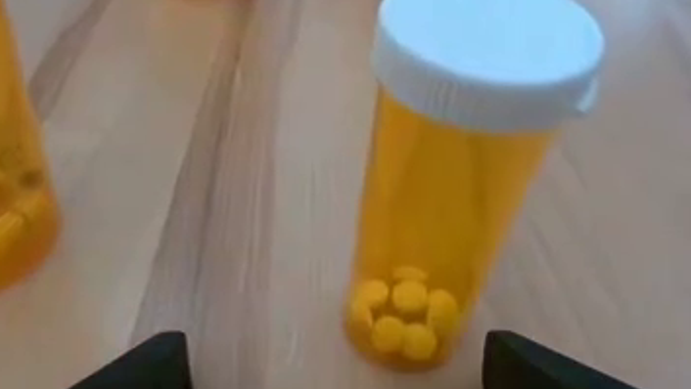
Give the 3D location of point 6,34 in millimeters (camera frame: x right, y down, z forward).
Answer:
(-55, -26, 99)

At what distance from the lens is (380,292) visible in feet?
0.336

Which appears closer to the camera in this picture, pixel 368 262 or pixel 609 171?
pixel 368 262

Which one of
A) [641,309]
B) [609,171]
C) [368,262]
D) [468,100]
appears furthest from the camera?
[609,171]

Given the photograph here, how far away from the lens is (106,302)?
11.4 centimetres

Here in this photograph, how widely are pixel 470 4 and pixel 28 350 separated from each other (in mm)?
90

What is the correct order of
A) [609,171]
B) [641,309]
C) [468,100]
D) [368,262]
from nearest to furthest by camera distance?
[468,100] < [368,262] < [641,309] < [609,171]

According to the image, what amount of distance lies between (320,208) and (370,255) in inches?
1.59

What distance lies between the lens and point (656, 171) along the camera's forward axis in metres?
0.159

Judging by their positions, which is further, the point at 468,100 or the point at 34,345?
the point at 34,345

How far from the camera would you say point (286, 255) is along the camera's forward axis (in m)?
0.127

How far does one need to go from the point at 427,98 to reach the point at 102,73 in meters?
0.123

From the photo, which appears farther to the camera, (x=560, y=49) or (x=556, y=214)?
(x=556, y=214)

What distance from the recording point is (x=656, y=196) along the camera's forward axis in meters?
0.152

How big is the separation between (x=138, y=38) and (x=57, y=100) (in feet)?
0.116

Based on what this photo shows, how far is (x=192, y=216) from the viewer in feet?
0.435

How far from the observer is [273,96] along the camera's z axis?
0.167 metres

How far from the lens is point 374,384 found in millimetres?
108

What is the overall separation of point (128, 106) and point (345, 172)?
5.9cm

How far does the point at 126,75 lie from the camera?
16.9 cm

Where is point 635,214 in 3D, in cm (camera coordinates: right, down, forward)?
(6.3, 0.5, 14.7)

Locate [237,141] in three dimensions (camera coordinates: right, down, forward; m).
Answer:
(-0.026, -0.013, 0.152)

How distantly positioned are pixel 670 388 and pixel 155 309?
0.093m
